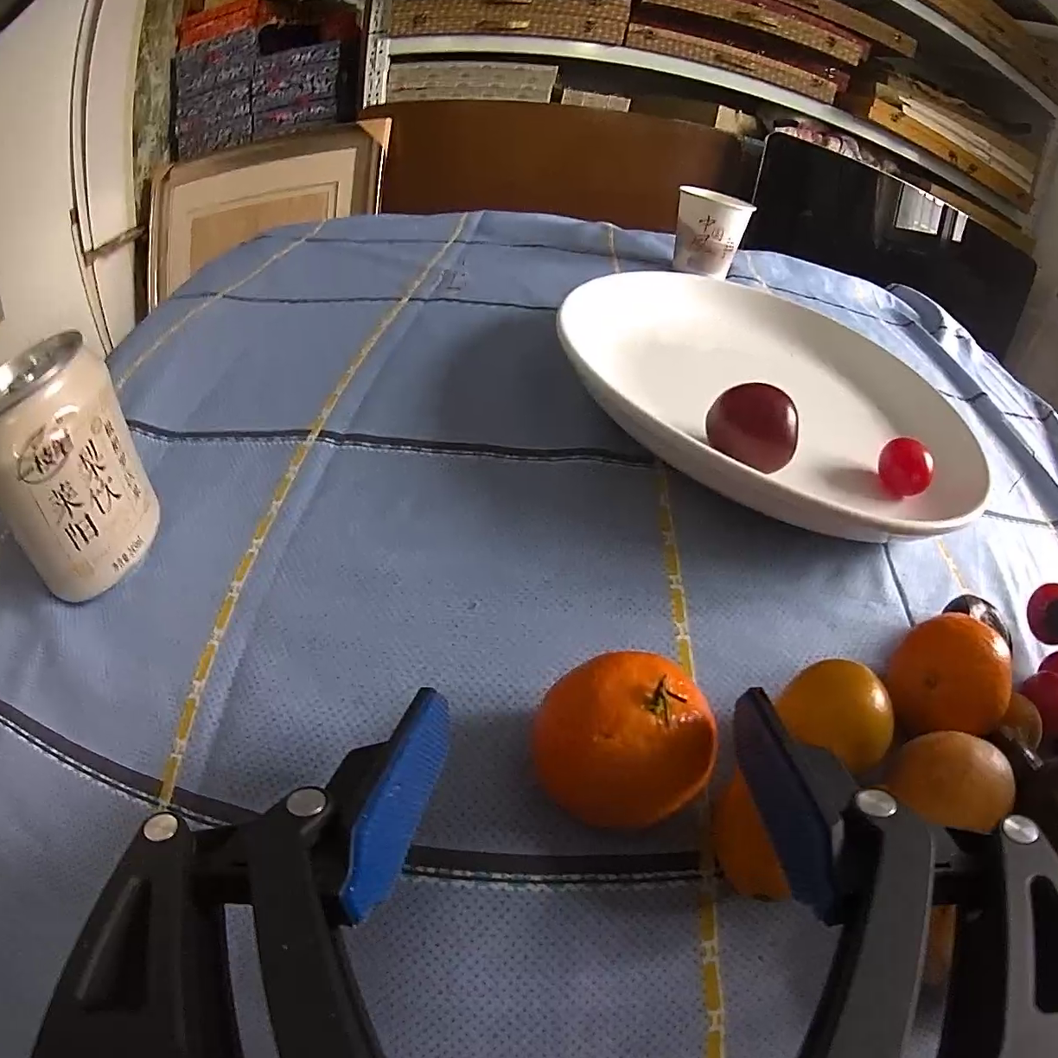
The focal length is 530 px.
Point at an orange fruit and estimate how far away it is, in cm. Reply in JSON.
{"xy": [623, 742], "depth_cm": 11.4}
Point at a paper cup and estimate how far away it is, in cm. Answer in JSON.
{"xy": [710, 227], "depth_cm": 39.8}
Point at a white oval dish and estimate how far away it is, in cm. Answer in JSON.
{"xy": [657, 344], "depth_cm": 30.4}
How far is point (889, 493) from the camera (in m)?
0.241
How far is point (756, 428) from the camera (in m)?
0.206
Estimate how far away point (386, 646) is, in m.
0.157
